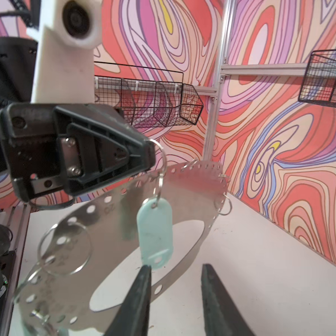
Prompt: How far is pixel x=20, y=62 from where the picture was taken? Give it in inches. Round it.
Response: About 7 in

Prompt: Let me check the distance from pixel x=201, y=27 to pixel x=303, y=194. Give it in inches. Round it.
Response: About 26 in

Prompt: camera to pixel x=38, y=182 distance pls
Give it in inches. Round it.
Response: About 6 in

Prompt: Checking: how far is pixel x=59, y=165 from my camera right now? Give it in inches. Round it.
Response: About 6 in

